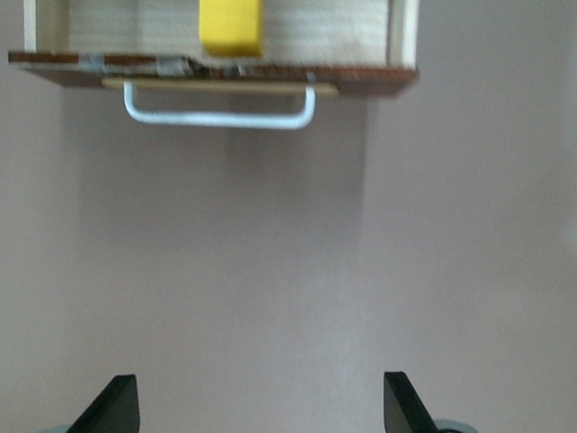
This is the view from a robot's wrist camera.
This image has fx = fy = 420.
**If the robot collected items in top-down order as shown in the photo, which of the block at (231, 15) or the handle at (219, 118) would be collected earlier?**
the block

**A horizontal line sweeps down the photo from the top edge. Which of the handle at (219, 118) or the block at (231, 15) does it touch first?**
the block

